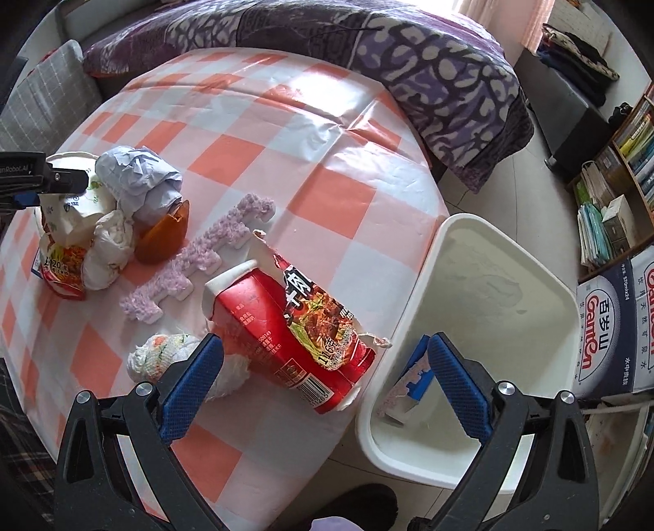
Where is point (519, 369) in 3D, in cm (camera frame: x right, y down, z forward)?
(24.8, 13.2, 23.4)

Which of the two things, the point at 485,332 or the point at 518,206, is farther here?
the point at 518,206

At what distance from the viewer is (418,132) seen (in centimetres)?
37.4

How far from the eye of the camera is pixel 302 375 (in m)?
0.110

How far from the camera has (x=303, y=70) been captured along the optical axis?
0.907ft

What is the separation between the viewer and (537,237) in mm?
538

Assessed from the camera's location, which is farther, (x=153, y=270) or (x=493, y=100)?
(x=493, y=100)

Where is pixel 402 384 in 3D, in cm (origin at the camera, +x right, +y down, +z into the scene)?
(11.2, 17.5, 33.6)

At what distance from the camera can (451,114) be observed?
0.295 m

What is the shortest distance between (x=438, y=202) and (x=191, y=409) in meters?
0.235

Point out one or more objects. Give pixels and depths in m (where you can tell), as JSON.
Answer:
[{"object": "printed tissue wad", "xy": [164, 355], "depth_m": 0.116}, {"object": "torn red noodle carton", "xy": [286, 322]}, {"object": "bed", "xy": [408, 61], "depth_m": 0.277}, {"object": "white bin", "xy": [491, 286], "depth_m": 0.249}, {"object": "purple foam strip", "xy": [196, 253], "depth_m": 0.159}, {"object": "blue carton", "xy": [413, 388], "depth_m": 0.342}]

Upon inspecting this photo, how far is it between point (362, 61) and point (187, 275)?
0.401 metres

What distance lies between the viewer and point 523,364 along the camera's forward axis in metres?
0.231

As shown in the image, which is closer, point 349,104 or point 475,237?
point 475,237

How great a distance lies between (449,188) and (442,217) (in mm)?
434

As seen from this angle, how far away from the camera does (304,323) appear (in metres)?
0.110

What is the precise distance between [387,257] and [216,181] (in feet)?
0.505

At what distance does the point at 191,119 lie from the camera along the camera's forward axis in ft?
0.727
